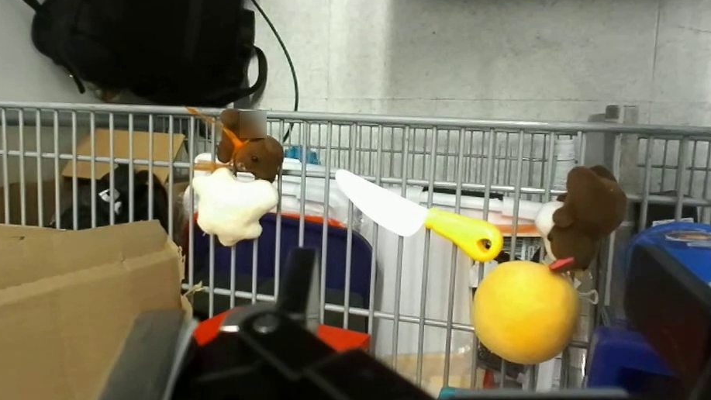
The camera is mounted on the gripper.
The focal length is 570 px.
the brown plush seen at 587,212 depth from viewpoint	33.6cm
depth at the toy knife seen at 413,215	40.8cm
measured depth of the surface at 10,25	91.0cm
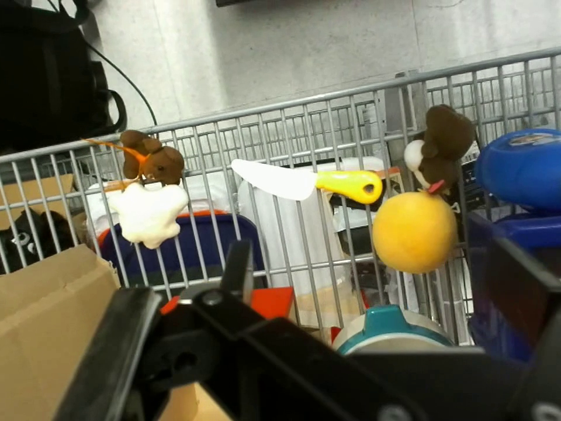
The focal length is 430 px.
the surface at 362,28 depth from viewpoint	102.0cm
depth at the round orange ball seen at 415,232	31.7cm
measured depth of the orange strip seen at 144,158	36.4cm
